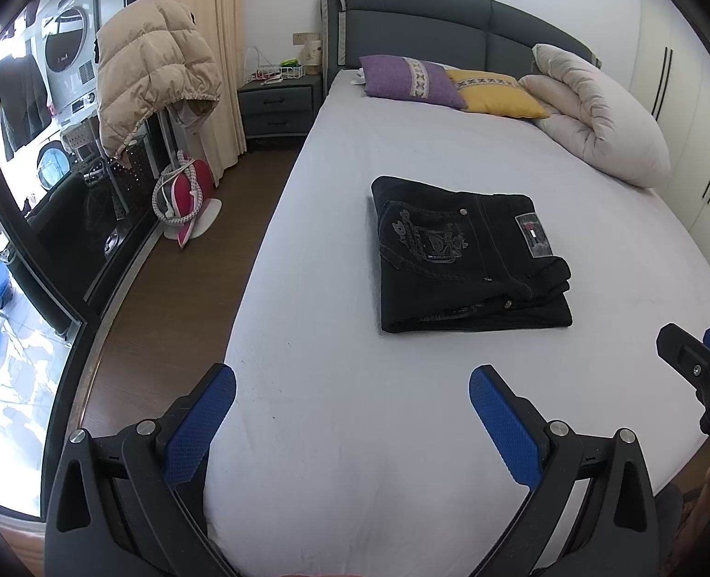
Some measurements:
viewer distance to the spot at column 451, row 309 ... 29.6 centimeters.
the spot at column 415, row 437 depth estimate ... 23.9 centimeters.
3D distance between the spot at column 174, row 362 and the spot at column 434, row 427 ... 101.4 centimeters.
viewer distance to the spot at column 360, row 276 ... 36.9 centimeters.
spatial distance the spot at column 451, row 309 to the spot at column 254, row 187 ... 156.5 centimeters.
